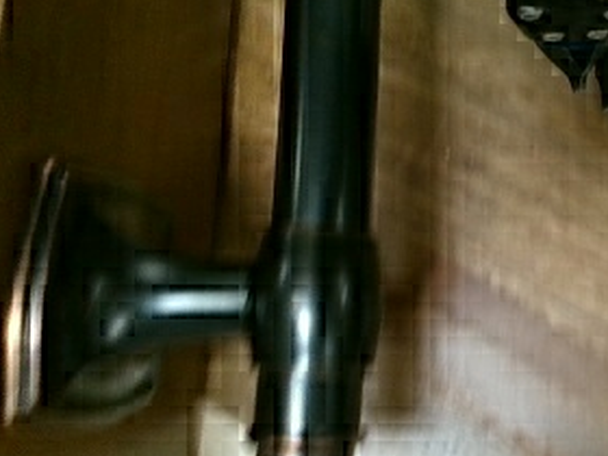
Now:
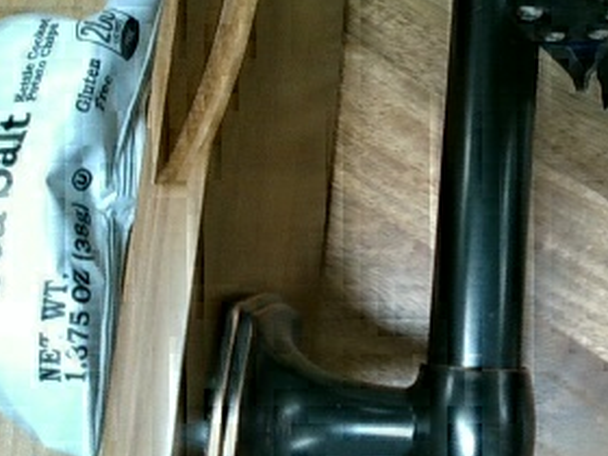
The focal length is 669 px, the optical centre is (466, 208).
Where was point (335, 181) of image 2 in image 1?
[231, 116]
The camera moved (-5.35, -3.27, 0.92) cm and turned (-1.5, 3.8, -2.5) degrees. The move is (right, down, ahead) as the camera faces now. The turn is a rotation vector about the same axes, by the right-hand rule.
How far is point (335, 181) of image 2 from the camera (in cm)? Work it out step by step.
Match in image 1: (231, 116)
Lens distortion: small
Corrected for the turn = (231, 116) rotated by (1.5, -3.8, 2.5) degrees = (184, 84)
Parallax in x = 184 - 335 = -151 px
Pixels from centre = 184 - 466 = -282 px
Depth = (focal length * move right - pixels from centre * move ahead) / parallax = (669 * (-5.35) - (-282) * 0.92) / (-151) = (-3579.15 - (-259.44)) / (-151) = -3319.71 / (-151) = 22.0 cm
